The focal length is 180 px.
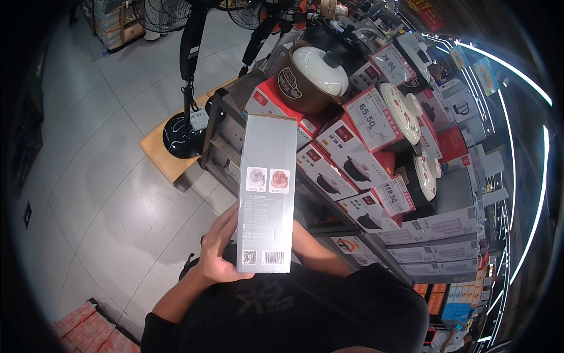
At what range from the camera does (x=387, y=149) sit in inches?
18.65

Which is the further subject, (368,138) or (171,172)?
(171,172)

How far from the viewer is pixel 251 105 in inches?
21.01

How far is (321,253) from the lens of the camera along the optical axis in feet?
1.323

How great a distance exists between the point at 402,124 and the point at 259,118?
35.0cm

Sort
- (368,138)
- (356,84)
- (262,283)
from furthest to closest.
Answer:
(356,84), (368,138), (262,283)

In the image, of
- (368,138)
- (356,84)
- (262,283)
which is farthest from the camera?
(356,84)

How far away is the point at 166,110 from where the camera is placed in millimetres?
1177

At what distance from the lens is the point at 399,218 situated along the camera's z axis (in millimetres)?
549

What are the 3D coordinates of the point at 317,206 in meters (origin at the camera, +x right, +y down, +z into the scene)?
(0.186, 0.160, 1.056)

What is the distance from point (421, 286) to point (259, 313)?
3373 millimetres

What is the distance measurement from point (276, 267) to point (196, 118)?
3.904 ft

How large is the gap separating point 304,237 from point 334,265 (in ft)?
0.345

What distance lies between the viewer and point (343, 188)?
584 millimetres

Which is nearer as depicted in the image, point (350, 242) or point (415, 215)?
point (415, 215)

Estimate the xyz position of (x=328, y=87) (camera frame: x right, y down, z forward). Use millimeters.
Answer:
(117, -254, 439)

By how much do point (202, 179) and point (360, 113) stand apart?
1168 mm

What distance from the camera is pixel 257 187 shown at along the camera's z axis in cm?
23.3

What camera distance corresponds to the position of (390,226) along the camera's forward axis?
593 mm

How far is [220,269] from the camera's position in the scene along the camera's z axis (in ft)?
0.806

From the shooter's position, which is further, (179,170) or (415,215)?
(179,170)

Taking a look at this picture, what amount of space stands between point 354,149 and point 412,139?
180mm

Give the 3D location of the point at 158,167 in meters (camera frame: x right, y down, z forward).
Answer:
(-0.795, -0.078, 0.921)
